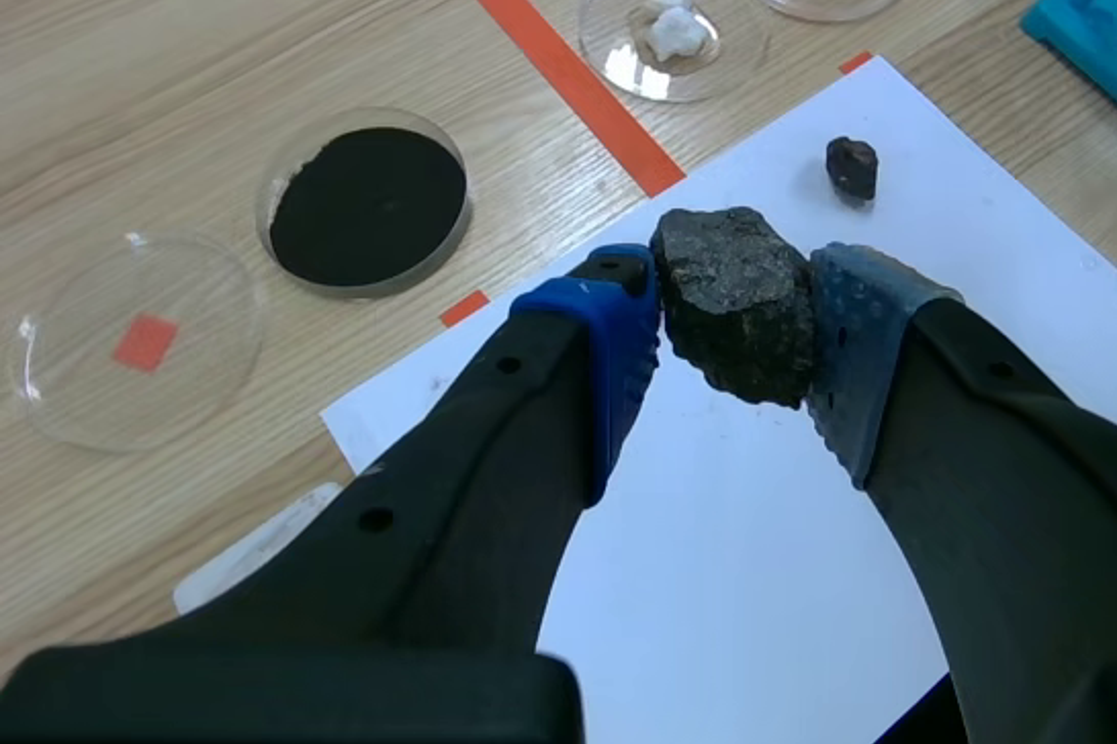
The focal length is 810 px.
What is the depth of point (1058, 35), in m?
0.386
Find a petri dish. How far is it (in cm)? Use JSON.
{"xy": [725, 7], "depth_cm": 40.0}
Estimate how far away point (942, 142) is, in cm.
36.9
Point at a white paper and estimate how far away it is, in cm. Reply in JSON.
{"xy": [739, 620], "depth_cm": 27.8}
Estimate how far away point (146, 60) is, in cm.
37.8
